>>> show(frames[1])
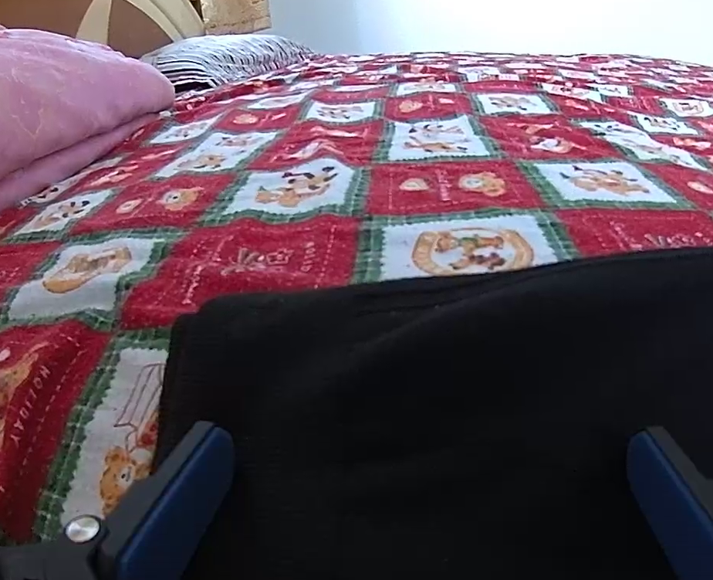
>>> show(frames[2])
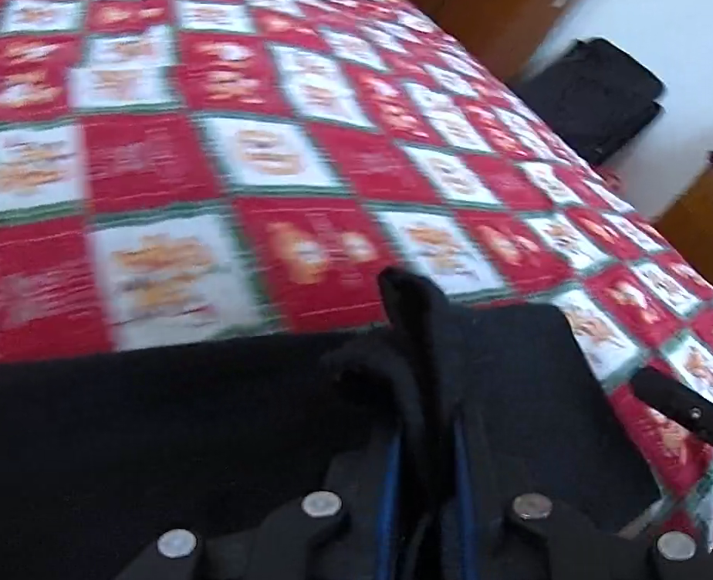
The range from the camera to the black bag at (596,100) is 1884 mm.
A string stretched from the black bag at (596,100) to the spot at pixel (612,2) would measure 633 mm.
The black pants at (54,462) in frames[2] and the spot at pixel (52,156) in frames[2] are 182 mm apart.
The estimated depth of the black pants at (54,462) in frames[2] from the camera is 127 mm.
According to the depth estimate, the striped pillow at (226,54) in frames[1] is 992 mm from the camera.
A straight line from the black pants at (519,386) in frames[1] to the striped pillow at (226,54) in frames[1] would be 1115 mm long.
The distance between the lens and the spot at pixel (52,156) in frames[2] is 226 mm.
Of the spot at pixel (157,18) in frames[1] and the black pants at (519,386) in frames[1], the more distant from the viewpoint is the spot at pixel (157,18) in frames[1].
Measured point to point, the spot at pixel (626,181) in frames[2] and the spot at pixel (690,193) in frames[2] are 744 mm apart.
